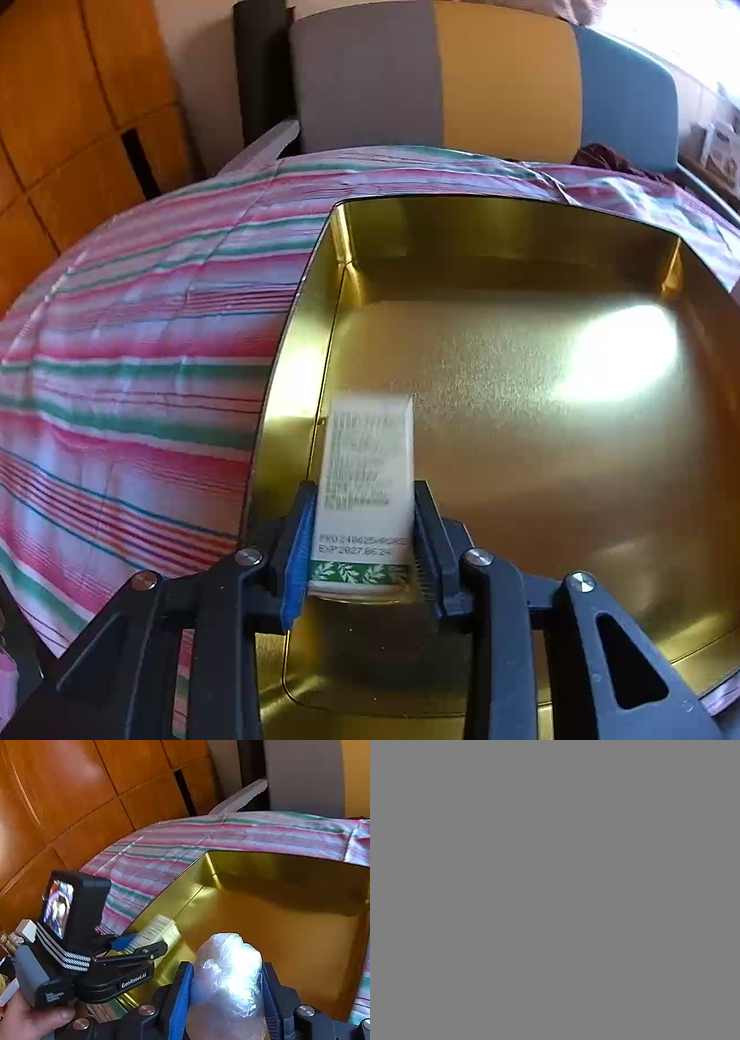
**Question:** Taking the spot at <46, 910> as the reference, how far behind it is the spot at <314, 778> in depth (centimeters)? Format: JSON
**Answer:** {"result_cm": 57.9}

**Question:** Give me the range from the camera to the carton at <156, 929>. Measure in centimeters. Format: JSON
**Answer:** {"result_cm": 29.9}

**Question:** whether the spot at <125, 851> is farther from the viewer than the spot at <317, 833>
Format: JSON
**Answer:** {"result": true}

